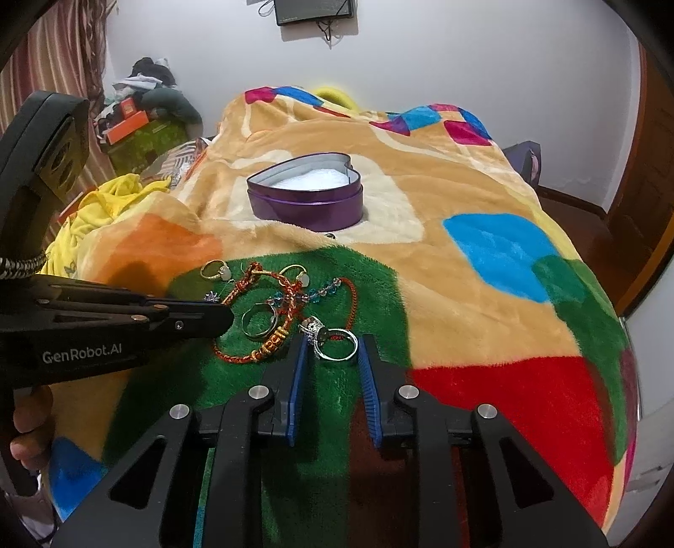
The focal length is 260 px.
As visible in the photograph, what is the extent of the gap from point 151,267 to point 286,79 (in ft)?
4.951

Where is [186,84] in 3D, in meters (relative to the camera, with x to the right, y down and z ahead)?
(-0.958, -1.312, 1.192)

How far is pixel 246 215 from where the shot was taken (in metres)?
0.228

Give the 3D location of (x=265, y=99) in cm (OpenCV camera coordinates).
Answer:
(-16.3, -46.4, 54.1)

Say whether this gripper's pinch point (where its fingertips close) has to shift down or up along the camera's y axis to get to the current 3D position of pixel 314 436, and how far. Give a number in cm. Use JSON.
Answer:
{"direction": "down", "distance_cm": 2.7}

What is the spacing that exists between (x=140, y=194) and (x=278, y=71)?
1.192 m

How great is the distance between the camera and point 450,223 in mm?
186

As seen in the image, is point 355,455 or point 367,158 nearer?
point 355,455

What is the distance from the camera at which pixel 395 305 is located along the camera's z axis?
0.127 meters

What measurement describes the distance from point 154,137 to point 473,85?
1.886 metres

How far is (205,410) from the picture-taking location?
67 millimetres

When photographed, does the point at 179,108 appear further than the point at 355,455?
Yes

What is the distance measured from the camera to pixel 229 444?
0.172ft

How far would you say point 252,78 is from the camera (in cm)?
115.7

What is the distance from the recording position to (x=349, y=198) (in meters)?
0.184

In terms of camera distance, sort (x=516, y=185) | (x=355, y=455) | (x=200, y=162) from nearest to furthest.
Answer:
1. (x=355, y=455)
2. (x=516, y=185)
3. (x=200, y=162)

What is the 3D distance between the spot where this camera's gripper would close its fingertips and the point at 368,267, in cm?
5.0

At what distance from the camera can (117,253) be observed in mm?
150

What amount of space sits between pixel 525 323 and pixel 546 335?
0.015 meters

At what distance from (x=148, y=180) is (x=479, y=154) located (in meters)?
1.217

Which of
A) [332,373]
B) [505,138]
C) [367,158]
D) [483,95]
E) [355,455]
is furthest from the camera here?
[505,138]

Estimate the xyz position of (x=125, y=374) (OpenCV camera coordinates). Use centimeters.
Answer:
(-11.2, 5.2, 10.4)

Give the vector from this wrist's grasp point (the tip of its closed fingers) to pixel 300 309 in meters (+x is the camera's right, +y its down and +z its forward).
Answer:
(-0.016, -0.020, 0.009)

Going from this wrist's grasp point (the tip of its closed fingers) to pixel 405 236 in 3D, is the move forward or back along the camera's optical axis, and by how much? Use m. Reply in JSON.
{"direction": "forward", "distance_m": 0.052}

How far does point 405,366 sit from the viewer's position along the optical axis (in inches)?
4.24

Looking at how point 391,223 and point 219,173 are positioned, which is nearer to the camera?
point 391,223

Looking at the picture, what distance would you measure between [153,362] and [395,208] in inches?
8.20
